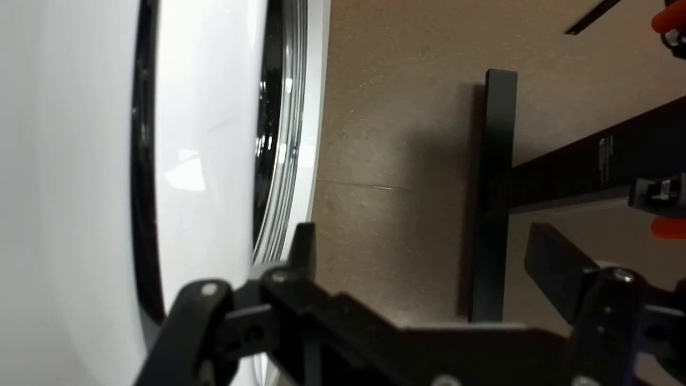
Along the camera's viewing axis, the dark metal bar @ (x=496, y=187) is 81.3 cm out.
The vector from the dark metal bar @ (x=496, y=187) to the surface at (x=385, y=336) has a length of 79.1 cm.
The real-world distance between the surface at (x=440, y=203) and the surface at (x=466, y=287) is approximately 20.0 cm.
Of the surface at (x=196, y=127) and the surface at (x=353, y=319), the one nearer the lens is the surface at (x=353, y=319).
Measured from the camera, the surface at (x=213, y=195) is 16.0 cm away.
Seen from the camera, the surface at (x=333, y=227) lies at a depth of 90.5 cm.
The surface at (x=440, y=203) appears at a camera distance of 92.3 cm.
